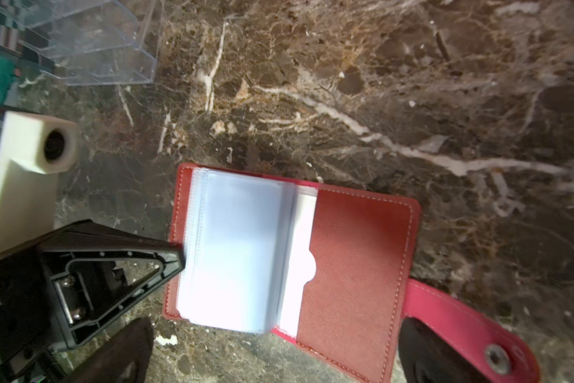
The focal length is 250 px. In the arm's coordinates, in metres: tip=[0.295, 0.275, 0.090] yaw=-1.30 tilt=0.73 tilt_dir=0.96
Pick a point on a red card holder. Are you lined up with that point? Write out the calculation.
Red card holder: pixel (355, 267)
Going straight down, the gripper lands at: (329, 282)
Offset right in the picture: about 0.017 m
Offset up in the picture: about 0.011 m
Picture right, in the arm's axes = (cos(yaw), sin(yaw)) = (cos(-1.30), sin(-1.30)) = (0.267, -0.964)
Picture up, in the arm's axes = (-sin(yaw), cos(yaw)) = (0.964, 0.267)
Move = offset right * picture right + offset up * picture up = 0.017 * (0.267, -0.964) + 0.011 * (0.964, 0.267) = (0.015, -0.013) m
Target = tip + move = (0.295, 0.275) + (0.015, -0.013) = (0.310, 0.262) m
Distance to move = sqrt(0.015^2 + (-0.013)^2) = 0.01985 m
Lined up (within 0.02 m)? 0.01985 < 0.02, so yes
